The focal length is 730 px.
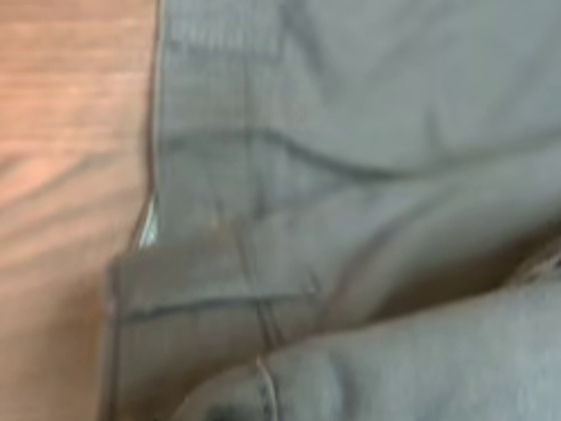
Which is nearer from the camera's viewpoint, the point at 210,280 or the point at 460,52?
the point at 210,280

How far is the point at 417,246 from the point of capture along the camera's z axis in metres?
0.280

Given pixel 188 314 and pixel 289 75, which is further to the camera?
pixel 289 75

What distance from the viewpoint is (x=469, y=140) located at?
0.964ft

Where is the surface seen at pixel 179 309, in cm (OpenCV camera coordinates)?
(-3.7, 3.6, 26.5)

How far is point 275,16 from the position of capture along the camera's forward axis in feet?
0.964

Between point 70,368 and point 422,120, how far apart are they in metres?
0.168

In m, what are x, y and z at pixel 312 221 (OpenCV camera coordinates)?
(0.011, 0.004, 0.278)

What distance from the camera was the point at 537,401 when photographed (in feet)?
0.832

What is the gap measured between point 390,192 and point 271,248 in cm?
5.0

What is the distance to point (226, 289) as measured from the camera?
0.878 ft

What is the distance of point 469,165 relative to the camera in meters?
0.289

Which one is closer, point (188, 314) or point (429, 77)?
point (188, 314)

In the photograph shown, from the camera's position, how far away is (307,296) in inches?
10.62

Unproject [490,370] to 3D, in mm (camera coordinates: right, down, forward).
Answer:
(68, 53, 253)

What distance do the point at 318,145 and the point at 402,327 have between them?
2.99 inches

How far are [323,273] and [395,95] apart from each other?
77 millimetres

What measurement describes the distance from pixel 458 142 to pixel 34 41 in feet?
0.574

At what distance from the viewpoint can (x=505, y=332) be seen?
0.844ft

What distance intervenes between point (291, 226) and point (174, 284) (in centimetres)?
4.9

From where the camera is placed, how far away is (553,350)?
258 millimetres
